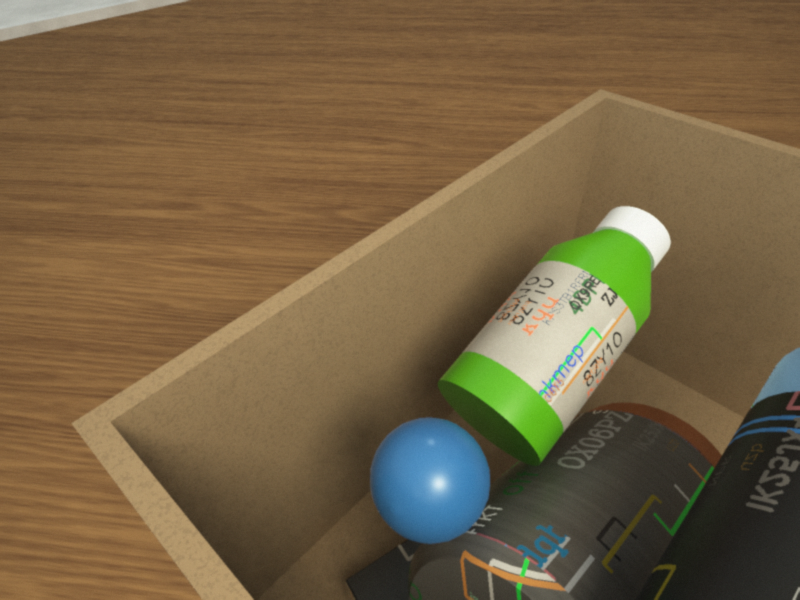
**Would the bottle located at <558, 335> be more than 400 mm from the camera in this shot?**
no

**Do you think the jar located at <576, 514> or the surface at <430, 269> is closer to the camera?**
jar located at <576, 514>

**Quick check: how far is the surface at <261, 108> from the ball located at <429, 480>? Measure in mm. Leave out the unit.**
628

